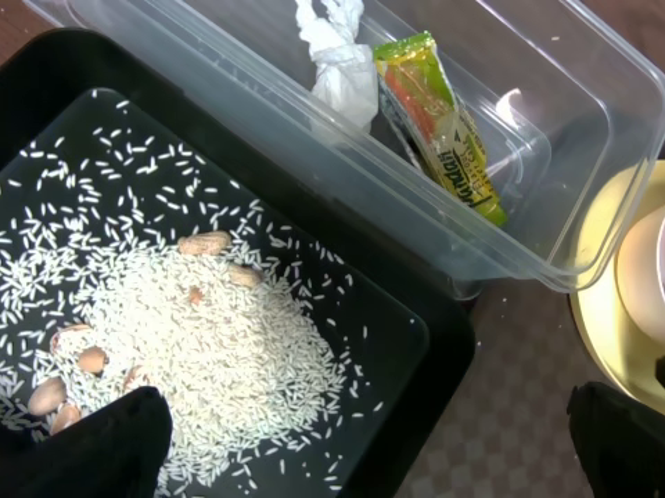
1. please estimate depth for point (162, 121)
a. 37.5 cm b. 26.0 cm
b.
2. dist point (125, 392) to point (646, 220)?
a. 73.0 cm b. 34.2 cm c. 16.0 cm d. 7.5 cm
b.
3. How far is point (162, 121) from point (209, 127)?
a. 6.7 cm b. 3.3 cm
b.
